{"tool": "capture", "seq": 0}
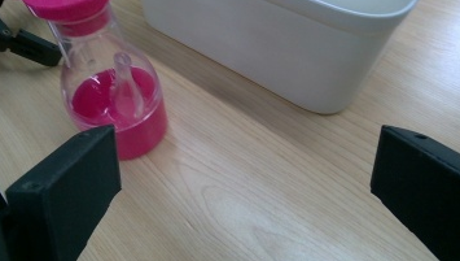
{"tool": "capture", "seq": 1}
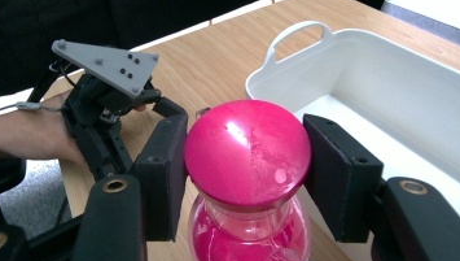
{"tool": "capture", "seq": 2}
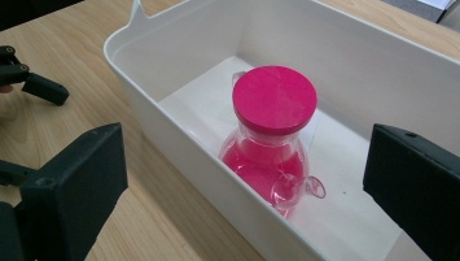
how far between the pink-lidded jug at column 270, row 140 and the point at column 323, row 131 Approx. 6.0 inches.
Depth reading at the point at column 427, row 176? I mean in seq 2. Approx. 2.9 inches.
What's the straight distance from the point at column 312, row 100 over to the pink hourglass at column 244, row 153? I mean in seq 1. Approx. 12.4 inches.
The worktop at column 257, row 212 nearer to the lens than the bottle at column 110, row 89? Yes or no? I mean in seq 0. No.
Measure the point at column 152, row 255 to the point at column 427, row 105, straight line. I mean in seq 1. Approx. 12.3 inches.
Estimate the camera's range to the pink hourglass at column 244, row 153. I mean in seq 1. Approx. 3.1 inches.
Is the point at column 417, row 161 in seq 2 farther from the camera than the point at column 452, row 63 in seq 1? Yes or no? No.
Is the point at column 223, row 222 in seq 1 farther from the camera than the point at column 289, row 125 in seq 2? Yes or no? No.
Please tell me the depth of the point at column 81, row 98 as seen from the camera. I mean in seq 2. Approx. 12.0 inches.
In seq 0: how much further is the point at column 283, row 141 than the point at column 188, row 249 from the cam Approx. 1.8 inches.
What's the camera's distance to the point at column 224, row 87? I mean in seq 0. Approx. 10.0 inches.
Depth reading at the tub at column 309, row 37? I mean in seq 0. Approx. 7.2 inches.
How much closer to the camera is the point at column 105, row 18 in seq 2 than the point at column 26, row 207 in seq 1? 22.1 inches.
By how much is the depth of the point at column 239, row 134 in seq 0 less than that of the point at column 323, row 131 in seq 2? 2.2 inches.
